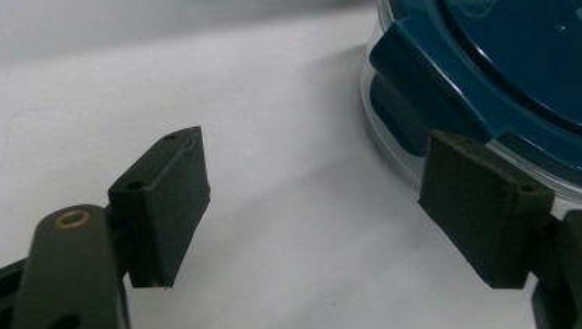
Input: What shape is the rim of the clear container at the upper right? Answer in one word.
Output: Round
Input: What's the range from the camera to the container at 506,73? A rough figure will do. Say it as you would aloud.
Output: Five inches.
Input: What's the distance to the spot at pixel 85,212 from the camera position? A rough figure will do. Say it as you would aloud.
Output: Three inches.
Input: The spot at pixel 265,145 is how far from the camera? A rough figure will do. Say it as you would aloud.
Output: Six inches.
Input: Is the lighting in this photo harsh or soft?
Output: The lighting looks fairly soft, with blurry-edged shadows on the white surface.
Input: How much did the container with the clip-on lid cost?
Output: I can't tell its price from the photo.
